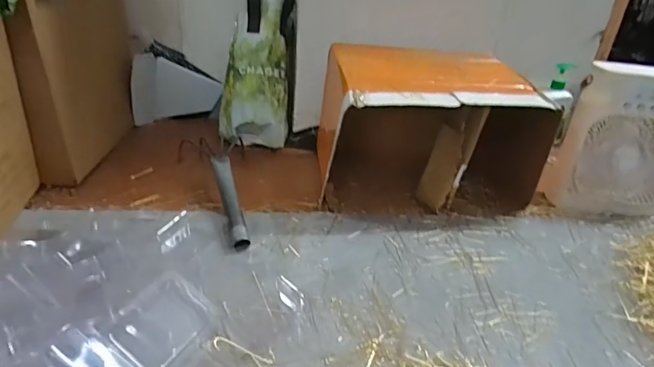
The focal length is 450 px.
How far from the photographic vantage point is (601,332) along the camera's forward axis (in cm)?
55.8

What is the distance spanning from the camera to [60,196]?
2.379 ft

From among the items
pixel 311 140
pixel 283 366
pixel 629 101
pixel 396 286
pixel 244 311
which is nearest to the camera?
pixel 283 366

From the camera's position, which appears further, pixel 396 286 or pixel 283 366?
pixel 396 286

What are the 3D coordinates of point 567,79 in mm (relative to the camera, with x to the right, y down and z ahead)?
(576, -248, 1087)

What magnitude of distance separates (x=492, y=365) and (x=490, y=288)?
0.133 metres

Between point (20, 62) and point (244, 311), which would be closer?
point (244, 311)

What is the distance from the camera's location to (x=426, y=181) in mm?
772

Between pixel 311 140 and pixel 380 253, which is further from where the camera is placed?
pixel 311 140

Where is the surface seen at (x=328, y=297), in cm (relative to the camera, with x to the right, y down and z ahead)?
(0.2, 13.9, 55.6)

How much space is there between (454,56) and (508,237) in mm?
347

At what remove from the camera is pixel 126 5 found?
942 mm

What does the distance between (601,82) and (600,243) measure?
26.7cm

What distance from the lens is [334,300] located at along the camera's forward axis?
0.551 m

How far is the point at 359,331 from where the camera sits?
1.689ft

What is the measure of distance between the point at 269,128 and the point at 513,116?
1.481 feet

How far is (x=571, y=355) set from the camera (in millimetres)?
517

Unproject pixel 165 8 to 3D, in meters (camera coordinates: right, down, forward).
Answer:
(-0.339, -0.369, 0.956)

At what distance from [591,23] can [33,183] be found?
1206 mm

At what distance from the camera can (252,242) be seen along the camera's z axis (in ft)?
2.069

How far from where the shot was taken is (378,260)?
0.631 m

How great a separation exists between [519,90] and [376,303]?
0.424m

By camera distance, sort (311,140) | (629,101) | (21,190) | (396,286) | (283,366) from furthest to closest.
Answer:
(311,140) > (629,101) > (21,190) > (396,286) > (283,366)
